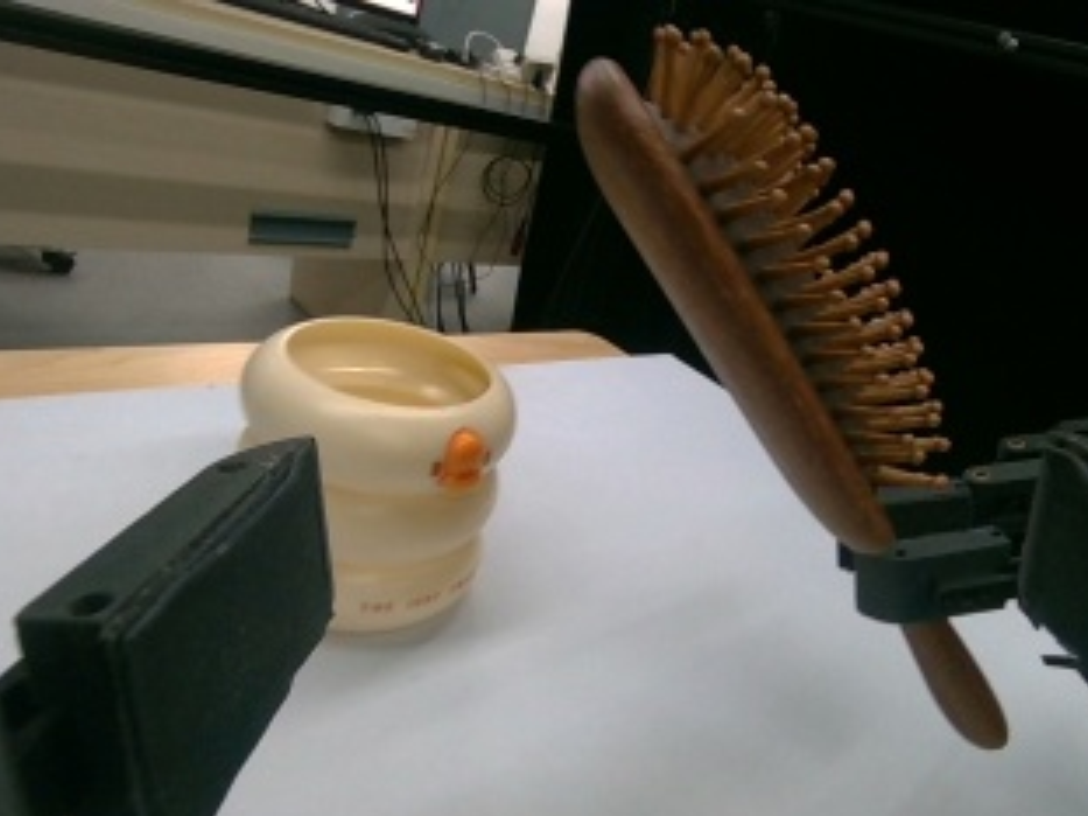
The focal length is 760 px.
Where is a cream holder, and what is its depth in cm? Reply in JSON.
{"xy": [411, 478], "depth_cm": 26.1}
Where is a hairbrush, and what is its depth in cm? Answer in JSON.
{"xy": [711, 169], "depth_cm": 15.0}
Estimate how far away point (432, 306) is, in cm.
179.2
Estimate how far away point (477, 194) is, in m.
1.717
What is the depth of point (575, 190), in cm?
148.4
